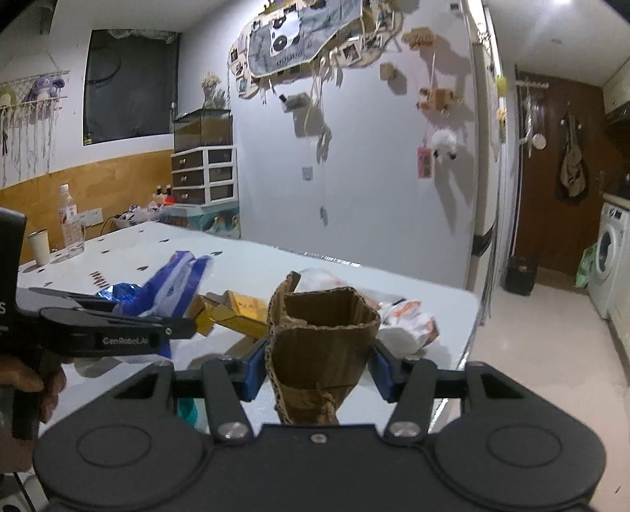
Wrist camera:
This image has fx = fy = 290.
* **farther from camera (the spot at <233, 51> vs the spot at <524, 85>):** the spot at <524, 85>
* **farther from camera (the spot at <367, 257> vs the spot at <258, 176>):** the spot at <258, 176>
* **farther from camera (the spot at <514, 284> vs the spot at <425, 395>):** the spot at <514, 284>
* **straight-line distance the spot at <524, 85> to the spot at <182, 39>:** 2.80 m
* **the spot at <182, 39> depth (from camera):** 1.38 m
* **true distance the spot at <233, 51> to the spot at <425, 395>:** 1.69 m
